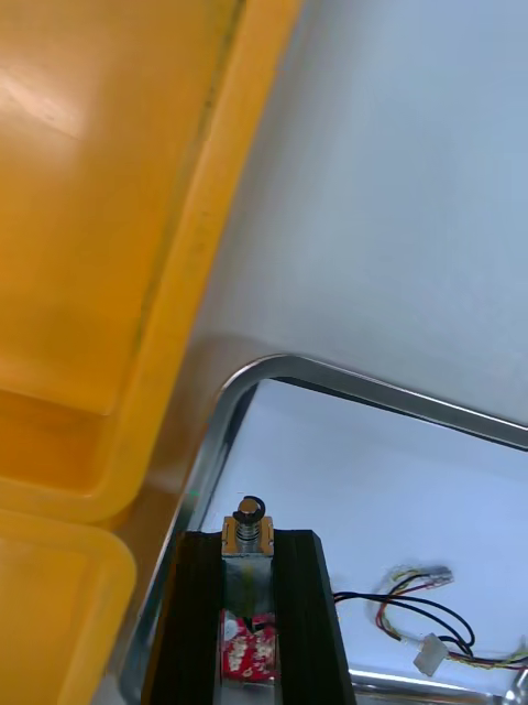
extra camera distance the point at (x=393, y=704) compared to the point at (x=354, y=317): 7.5 centimeters
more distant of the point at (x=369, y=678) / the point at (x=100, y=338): the point at (x=369, y=678)
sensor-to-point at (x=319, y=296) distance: 24.5 centimeters
